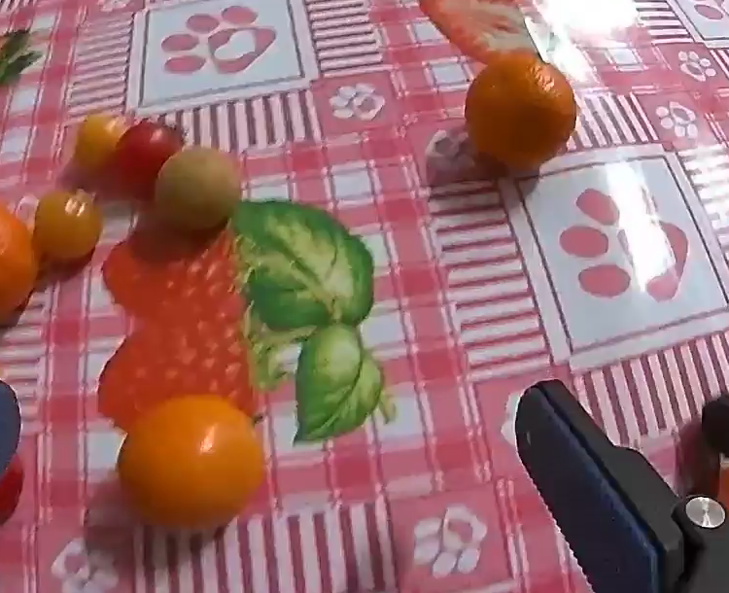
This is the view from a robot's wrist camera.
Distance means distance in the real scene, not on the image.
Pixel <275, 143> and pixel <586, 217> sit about 0.111 m from each other.
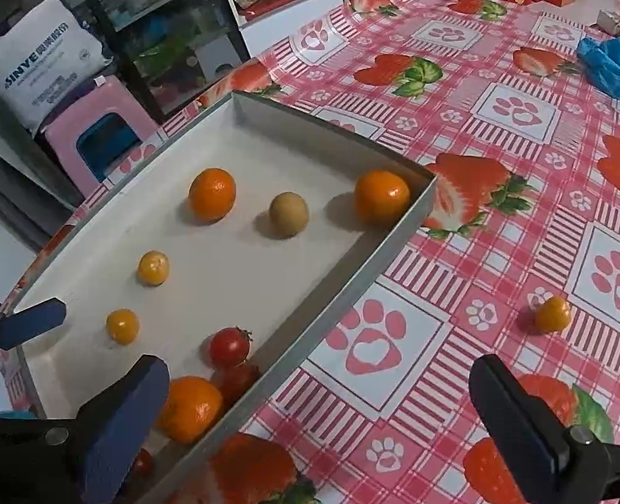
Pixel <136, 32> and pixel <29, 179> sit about 0.686 m from each other.
